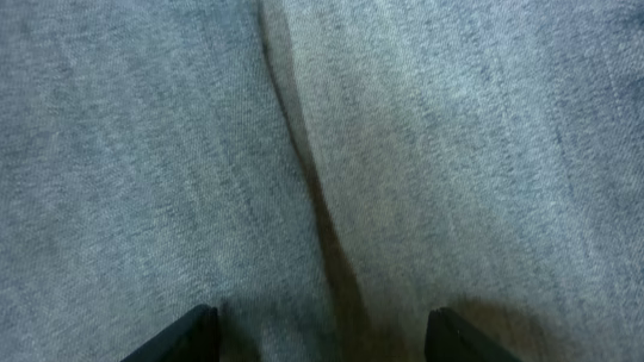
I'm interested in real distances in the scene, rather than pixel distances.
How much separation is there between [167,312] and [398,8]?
0.320 ft

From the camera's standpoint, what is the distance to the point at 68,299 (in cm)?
9.5

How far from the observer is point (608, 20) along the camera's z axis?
0.10 m

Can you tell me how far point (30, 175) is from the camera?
0.309 feet

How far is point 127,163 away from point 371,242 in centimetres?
6.5

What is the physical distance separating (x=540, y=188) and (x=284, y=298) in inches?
2.80

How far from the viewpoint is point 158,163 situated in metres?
0.10

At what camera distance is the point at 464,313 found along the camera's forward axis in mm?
98

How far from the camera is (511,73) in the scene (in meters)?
0.10

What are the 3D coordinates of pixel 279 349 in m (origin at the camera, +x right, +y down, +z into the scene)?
(-0.011, 0.042, 0.096)

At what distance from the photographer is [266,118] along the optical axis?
0.320ft

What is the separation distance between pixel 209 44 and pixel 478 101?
2.75 inches

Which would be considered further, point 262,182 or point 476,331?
point 262,182

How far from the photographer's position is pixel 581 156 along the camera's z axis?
0.10 m

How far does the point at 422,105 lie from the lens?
0.10m

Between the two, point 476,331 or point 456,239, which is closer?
point 476,331

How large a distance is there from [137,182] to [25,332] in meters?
0.04

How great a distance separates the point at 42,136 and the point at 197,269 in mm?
51

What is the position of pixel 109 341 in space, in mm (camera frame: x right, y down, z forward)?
(-53, 40, 96)

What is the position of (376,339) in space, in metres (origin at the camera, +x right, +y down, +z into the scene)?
(0.014, 0.041, 0.098)
